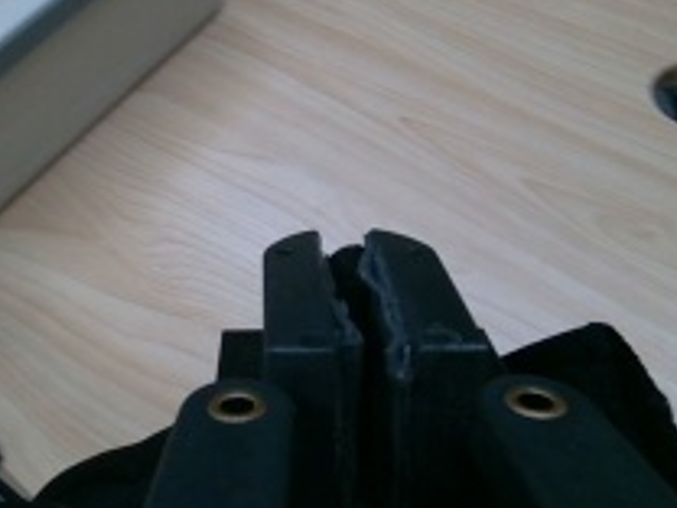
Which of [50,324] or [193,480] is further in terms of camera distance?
[50,324]

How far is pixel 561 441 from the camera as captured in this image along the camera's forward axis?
0.069 meters

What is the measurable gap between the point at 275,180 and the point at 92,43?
121mm

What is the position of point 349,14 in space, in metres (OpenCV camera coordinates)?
(0.006, -0.149, 0.439)

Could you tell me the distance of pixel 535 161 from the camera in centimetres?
37.2

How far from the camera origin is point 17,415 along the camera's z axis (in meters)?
0.313

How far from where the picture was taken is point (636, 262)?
0.339 m

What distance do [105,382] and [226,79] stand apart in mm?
194

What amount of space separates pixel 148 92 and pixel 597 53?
261mm

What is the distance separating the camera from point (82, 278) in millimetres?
350

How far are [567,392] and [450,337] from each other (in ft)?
0.044

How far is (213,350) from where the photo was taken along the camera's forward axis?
32.5 cm

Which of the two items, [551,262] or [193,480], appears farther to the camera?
[551,262]

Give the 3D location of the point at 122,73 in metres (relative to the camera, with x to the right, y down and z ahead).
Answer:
(-0.125, -0.104, 0.397)

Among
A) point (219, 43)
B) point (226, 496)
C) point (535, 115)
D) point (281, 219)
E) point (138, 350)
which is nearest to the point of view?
point (226, 496)

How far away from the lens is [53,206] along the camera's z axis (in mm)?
375

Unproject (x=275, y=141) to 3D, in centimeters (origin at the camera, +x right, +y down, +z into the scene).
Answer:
(-3.6, -6.2, 38.8)

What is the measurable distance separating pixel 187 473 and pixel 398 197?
309 mm

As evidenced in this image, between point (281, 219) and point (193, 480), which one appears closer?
point (193, 480)

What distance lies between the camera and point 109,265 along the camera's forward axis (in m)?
0.353

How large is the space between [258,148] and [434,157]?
0.312ft

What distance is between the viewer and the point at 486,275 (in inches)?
13.34

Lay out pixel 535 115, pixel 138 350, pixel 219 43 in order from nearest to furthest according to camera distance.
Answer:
pixel 138 350
pixel 535 115
pixel 219 43
